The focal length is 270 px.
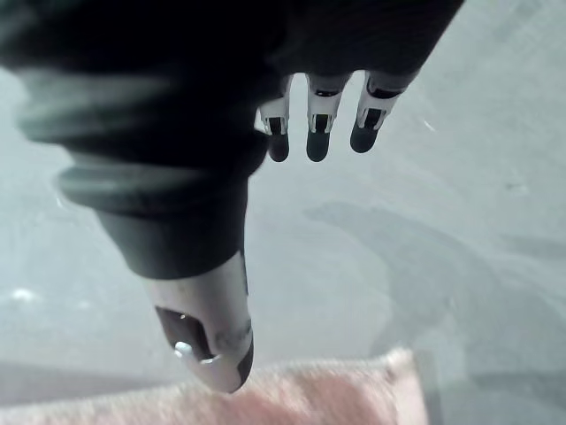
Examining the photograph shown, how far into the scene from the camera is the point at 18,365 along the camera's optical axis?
0.522 ft

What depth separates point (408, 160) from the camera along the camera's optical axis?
309 millimetres

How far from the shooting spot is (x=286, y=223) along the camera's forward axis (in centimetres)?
24.1

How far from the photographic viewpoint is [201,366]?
7.7cm

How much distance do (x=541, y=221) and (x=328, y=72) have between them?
41.6 centimetres

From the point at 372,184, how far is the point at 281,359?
193 mm

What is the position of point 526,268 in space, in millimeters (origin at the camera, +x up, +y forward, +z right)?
(-52, 294, 281)

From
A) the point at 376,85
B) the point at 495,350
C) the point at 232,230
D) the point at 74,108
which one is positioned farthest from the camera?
the point at 495,350

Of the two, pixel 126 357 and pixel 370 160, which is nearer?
pixel 126 357

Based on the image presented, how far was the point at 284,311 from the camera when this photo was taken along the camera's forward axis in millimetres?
212

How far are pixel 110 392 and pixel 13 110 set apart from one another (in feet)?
0.762

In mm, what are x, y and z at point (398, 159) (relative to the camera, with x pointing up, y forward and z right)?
(71, 305, 141)

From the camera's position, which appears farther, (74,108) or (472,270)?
(472,270)

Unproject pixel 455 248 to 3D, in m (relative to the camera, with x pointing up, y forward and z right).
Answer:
(-0.028, 0.279, 0.188)

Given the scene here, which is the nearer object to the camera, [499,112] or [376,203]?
[376,203]

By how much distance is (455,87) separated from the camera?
1.275 feet

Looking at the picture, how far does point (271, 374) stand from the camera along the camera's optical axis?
193mm

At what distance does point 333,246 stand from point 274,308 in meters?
0.079

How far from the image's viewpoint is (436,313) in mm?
245

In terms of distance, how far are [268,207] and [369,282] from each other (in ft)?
0.373

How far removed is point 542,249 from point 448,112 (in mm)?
206

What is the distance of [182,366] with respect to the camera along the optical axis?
7.14 inches

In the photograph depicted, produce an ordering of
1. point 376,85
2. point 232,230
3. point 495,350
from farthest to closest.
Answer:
point 495,350 > point 376,85 > point 232,230
